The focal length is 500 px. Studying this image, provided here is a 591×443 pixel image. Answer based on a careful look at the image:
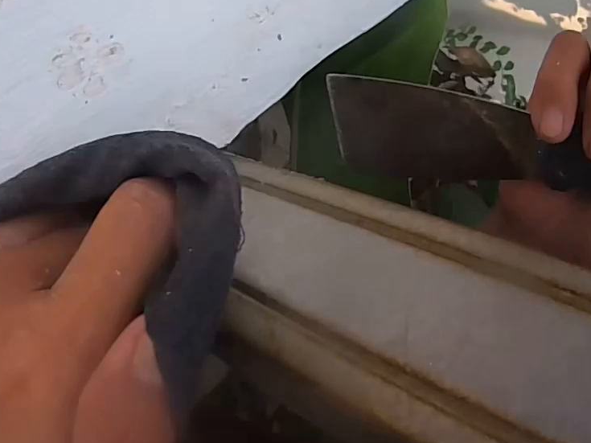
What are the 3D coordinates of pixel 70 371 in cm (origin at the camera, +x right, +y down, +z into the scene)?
(-4.5, 3.1, 9.0)

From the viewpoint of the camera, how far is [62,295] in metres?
0.097

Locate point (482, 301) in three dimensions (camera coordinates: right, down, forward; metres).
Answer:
(0.053, 0.022, 0.131)

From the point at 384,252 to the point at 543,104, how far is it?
7.3 centimetres

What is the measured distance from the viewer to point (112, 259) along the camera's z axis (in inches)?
4.01

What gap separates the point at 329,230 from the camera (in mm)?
170

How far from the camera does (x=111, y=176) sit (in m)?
0.113

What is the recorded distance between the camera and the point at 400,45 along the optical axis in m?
0.319

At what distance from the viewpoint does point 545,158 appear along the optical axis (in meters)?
0.167

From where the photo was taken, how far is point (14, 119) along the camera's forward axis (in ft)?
0.500

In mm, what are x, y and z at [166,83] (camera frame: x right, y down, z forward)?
(-52, -57, 194)

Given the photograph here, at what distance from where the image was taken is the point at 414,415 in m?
0.111

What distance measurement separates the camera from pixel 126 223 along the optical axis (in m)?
0.106

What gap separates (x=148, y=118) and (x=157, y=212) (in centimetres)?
9.7
